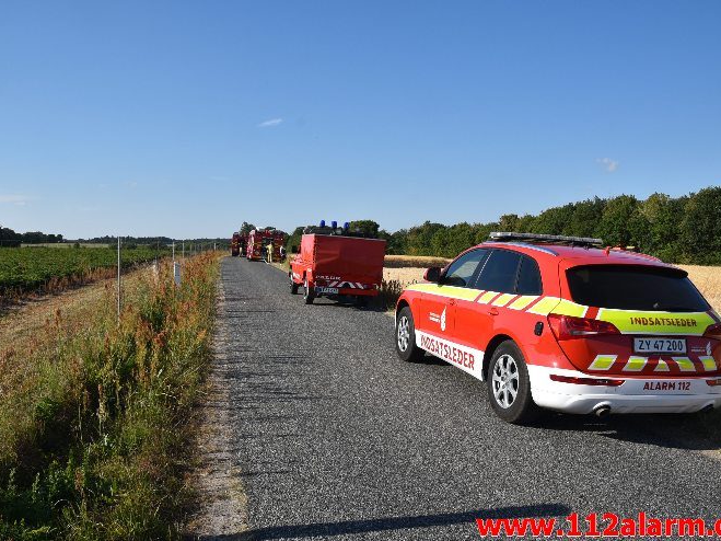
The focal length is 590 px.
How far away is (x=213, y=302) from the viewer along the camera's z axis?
15.5m

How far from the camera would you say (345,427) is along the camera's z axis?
212 inches

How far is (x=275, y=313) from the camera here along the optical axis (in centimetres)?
1398

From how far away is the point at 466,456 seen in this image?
15.6ft

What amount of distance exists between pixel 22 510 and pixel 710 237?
54.1 m

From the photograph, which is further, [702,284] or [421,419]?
[702,284]

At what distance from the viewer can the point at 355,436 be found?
202 inches

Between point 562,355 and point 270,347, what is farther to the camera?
point 270,347

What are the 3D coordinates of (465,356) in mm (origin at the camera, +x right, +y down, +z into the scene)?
(1168, 957, 6607)

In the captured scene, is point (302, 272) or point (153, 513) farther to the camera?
point (302, 272)

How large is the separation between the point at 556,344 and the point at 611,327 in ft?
1.49

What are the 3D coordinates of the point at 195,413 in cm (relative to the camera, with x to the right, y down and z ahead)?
(-160, 138, 569)

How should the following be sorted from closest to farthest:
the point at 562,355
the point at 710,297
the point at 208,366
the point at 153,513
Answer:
the point at 153,513 < the point at 562,355 < the point at 208,366 < the point at 710,297

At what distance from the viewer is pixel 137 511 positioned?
11.0ft

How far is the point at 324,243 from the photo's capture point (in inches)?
610

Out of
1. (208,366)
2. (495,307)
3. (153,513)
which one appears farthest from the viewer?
(208,366)

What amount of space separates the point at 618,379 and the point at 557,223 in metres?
66.3

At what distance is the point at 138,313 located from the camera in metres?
10.2

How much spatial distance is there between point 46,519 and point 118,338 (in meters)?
4.28

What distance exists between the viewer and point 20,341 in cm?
1144

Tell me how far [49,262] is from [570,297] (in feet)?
110

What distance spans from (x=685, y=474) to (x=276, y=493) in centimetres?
308

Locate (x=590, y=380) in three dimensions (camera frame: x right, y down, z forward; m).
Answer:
(1.90, 0.91, 4.94)
